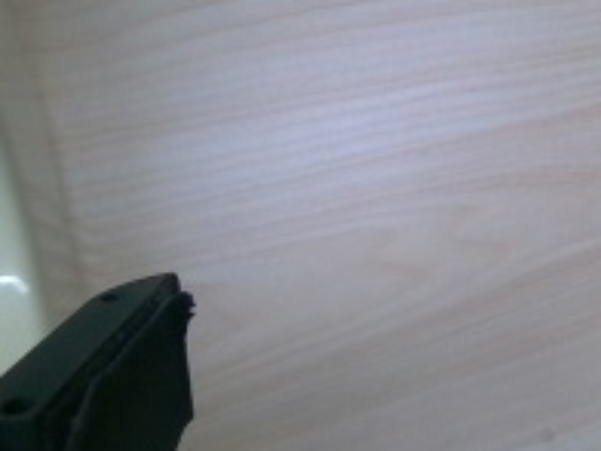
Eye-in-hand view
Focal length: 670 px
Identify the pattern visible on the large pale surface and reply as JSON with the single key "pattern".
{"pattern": "wood grain"}

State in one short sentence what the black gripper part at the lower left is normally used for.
It is normally used for grasping and holding objects.

How far is the bare wooden table located at x=498, y=130 to pixel x=280, y=216?
106 mm

Tell me how far into the scene the bare wooden table located at x=498, y=130 sits, measured from the camera.
295 mm

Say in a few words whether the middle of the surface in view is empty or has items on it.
It is empty.

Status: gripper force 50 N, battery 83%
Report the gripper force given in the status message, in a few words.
50 N

